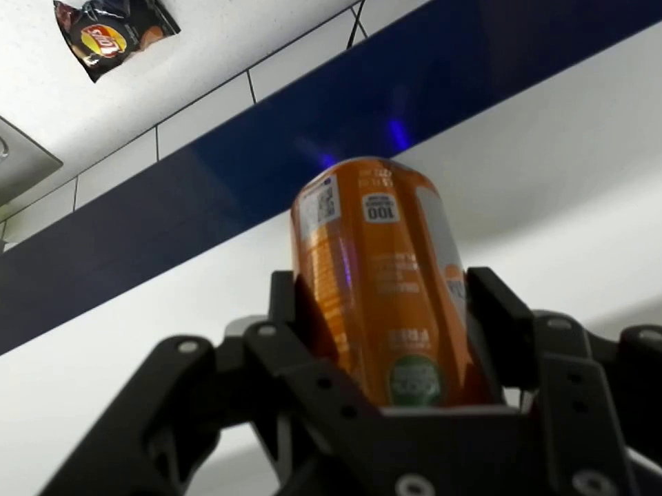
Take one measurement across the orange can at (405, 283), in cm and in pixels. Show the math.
Actual size ≈ 4.8 cm
Edges: (304, 306), (462, 271)
Size in pixels = √((462 - 304)² + (306 - 271)²) = 162 px
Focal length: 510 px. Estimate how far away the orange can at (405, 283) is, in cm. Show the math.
Distance = focal length × actual size / size in pixels = 510 × 4.8 / 162 = 15.1 cm
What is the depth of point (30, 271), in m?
0.27
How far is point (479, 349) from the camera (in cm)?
13.2
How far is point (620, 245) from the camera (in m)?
0.28
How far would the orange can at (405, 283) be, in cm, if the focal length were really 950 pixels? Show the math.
Distance = focal length × actual size / size in pixels = 950 × 4.8 / 162 = 28.1 cm
